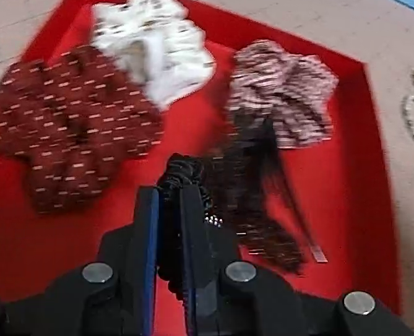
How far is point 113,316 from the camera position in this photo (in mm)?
75

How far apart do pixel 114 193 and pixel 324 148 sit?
0.151 metres

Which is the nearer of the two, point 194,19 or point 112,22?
point 112,22

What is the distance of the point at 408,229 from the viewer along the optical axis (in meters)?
0.258

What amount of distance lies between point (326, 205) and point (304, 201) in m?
0.017

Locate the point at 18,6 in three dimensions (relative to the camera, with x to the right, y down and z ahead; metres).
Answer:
(-0.148, -0.123, 0.251)

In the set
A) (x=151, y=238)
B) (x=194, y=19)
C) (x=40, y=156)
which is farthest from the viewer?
(x=194, y=19)

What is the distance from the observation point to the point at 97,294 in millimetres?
77

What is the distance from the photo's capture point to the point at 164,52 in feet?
0.684

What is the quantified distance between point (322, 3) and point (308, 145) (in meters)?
0.226

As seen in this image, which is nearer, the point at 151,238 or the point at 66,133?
the point at 151,238

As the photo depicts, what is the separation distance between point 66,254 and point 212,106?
13.5 centimetres

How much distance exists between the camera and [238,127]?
21.3 cm

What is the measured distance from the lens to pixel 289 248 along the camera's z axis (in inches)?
7.44

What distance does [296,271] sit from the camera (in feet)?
0.640

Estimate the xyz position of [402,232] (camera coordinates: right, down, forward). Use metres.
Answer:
(0.146, 0.053, 0.255)

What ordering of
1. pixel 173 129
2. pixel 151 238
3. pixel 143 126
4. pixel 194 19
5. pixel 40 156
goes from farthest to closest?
pixel 194 19
pixel 173 129
pixel 143 126
pixel 40 156
pixel 151 238

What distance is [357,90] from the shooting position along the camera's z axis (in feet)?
0.925

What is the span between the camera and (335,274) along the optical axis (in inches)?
8.51

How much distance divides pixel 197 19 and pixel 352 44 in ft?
0.597

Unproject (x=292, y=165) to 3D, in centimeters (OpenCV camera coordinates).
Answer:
(5.7, -0.1, 24.9)

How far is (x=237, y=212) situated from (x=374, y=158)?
118 millimetres

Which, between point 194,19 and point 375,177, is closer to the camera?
point 375,177
